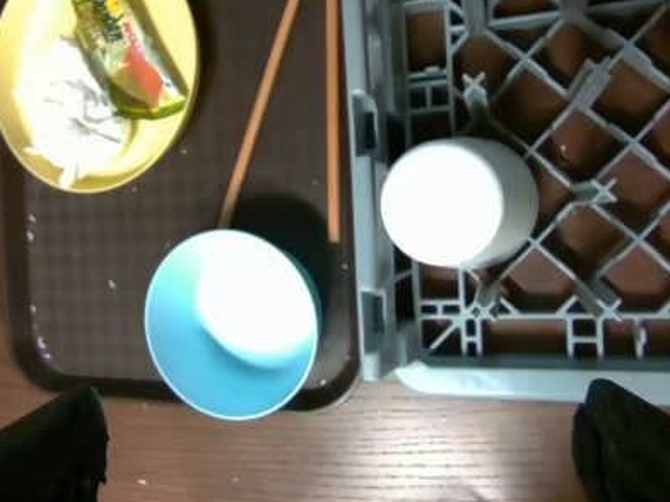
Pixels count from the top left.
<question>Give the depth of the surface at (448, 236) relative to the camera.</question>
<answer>0.249 m.</answer>
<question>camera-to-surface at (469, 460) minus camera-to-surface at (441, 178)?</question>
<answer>0.108 m.</answer>
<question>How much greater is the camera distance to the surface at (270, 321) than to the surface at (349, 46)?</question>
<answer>0.122 m.</answer>
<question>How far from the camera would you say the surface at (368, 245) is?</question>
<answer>0.263 m.</answer>
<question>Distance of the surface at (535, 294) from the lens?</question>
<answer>0.332 m.</answer>
